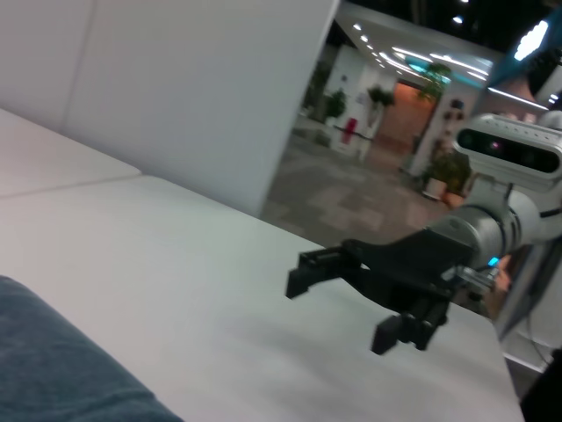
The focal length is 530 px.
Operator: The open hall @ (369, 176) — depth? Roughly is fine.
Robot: Around 530 centimetres
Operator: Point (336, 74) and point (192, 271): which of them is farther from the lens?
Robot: Point (336, 74)
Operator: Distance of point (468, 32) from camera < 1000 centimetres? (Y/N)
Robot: Y
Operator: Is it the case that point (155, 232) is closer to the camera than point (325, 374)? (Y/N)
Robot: N
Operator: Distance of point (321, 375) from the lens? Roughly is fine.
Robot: Around 46 centimetres
